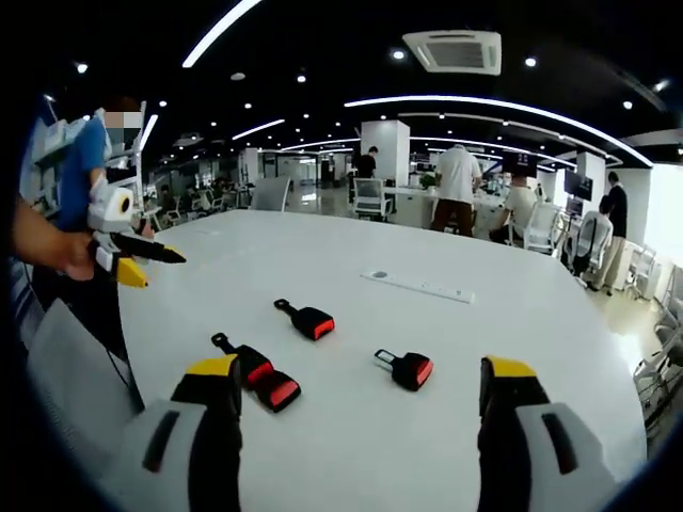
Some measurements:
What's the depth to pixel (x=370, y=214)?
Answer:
129.6 in.
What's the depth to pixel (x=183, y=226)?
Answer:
51.5 in.
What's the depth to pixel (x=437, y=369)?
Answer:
11.6 in.
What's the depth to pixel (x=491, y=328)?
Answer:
14.6 in.
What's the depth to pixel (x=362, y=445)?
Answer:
7.5 in.
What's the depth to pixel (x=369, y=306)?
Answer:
18.2 in.
